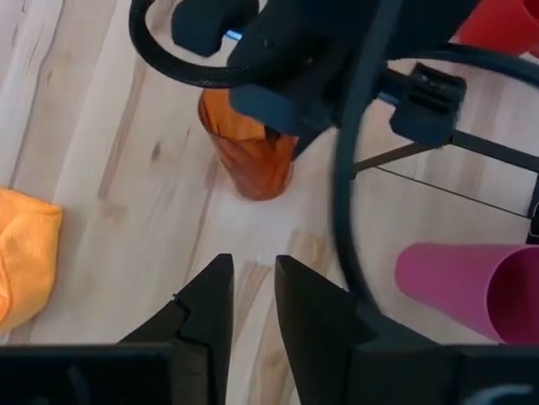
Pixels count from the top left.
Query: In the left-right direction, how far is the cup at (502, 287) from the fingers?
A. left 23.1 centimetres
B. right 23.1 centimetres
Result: B
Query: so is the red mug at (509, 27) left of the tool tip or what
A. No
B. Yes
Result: A
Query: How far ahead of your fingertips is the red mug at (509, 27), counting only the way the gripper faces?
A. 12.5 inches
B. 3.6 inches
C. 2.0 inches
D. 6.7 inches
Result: A
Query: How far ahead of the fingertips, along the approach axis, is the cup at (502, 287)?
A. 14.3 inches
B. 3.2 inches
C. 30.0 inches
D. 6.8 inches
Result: D
